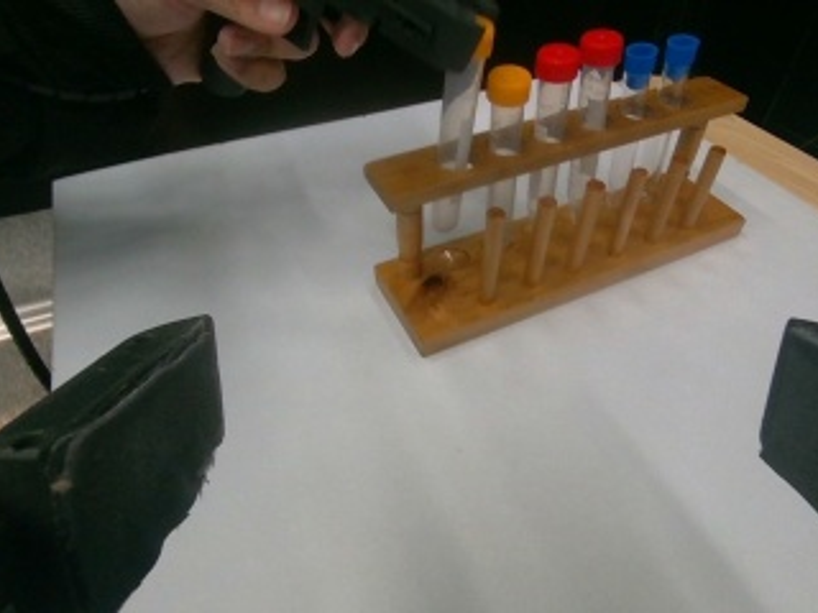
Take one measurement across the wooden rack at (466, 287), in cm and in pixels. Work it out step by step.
Actual size ≈ 20.8 cm
Edges: (380, 263), (719, 167)
Size in pixels = √((719 - 380)² + (263 - 167)²) = 352 px
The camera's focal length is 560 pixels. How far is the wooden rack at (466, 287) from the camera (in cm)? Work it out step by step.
Depth = focal length · actual size / size in pixels = 560 · 20.8 / 352 = 33.1 cm
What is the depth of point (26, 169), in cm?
31.1
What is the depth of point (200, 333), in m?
0.081
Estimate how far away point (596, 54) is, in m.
0.277
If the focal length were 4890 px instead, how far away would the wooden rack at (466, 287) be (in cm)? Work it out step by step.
Depth = focal length · actual size / size in pixels = 4890 · 20.8 / 352 = 289.0 cm
